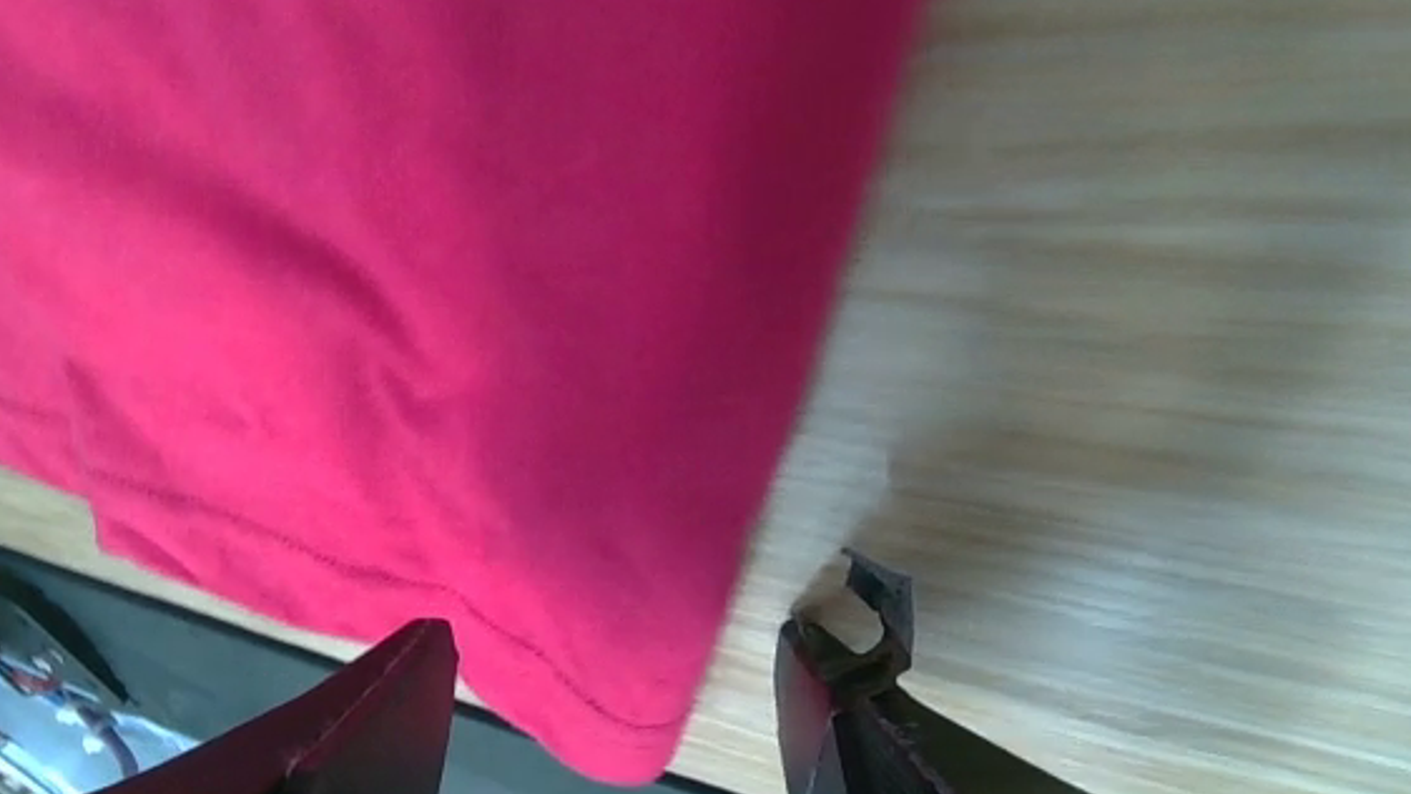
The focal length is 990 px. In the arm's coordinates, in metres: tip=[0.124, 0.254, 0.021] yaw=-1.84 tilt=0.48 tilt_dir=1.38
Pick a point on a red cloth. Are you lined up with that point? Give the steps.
Red cloth: at (392, 260)
Where the gripper would land: (626, 616)
Error right in the picture ≈ -0.034 m
Error up in the picture ≈ 0.053 m
Picture right, in the arm's axes = (cos(yaw), sin(yaw)) = (cos(-1.84), sin(-1.84)) = (-0.266, -0.964)
Picture up, in the arm's axes = (-sin(yaw), cos(yaw)) = (0.964, -0.266)
Move = error right × picture right + error up × picture up = -0.034 × (-0.266, -0.964) + 0.053 × (0.964, -0.266) = (0.060, 0.019) m
Goal = tip + move = (0.124, 0.254) + (0.060, 0.019) = (0.184, 0.273) m
Length of the move = √(0.060² + 0.019²) = 0.063 m
Lined up (within 0.02 m)? 0.063 ≥ 0.02, so no
